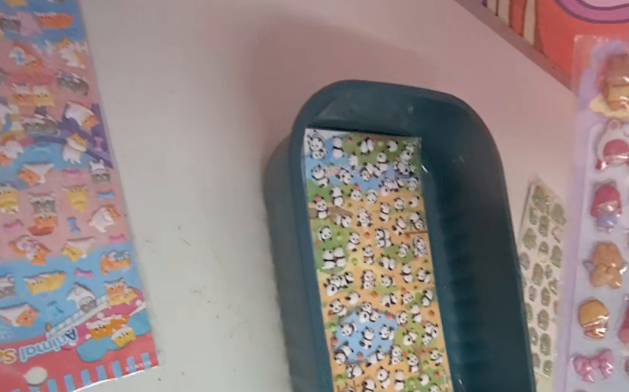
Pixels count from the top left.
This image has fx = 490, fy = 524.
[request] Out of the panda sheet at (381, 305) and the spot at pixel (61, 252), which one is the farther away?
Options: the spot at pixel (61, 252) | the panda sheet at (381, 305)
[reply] the panda sheet at (381, 305)
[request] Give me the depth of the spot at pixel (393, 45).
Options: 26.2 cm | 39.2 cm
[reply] 39.2 cm
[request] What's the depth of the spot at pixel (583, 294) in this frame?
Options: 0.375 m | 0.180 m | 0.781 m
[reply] 0.180 m
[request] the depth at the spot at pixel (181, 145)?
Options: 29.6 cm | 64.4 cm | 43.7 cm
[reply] 29.6 cm
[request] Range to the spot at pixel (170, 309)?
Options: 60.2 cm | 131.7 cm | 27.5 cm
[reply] 27.5 cm
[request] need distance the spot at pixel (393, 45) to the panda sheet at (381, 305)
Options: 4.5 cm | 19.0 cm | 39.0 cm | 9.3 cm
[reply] 19.0 cm
